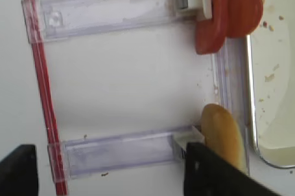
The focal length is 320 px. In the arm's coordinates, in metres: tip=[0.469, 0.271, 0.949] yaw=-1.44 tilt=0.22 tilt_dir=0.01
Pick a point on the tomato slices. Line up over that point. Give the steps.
Tomato slices: at (226, 4)
Spot straight below the gripper: (104, 92)
Error right in the image ≈ 0.094 m
Error up in the image ≈ 0.074 m
Image right, in the arm's axes = (cos(yaw), sin(yaw)) = (cos(-1.44), sin(-1.44)) = (0.130, -0.991)
Image up, in the arm's axes = (-sin(yaw), cos(yaw)) = (0.991, 0.130)
Move = error right · image right + error up · image up = 0.094 · (0.130, -0.991) + 0.074 · (0.991, 0.130) = (0.086, -0.084) m
New position = tip + move = (0.469, 0.271) + (0.086, -0.084) = (0.555, 0.187) m
Distance to move = √(0.086² + (-0.084)²) = 0.120 m
Lined up to begin with (within 0.02 m)? 0.120 ≥ 0.02, so no
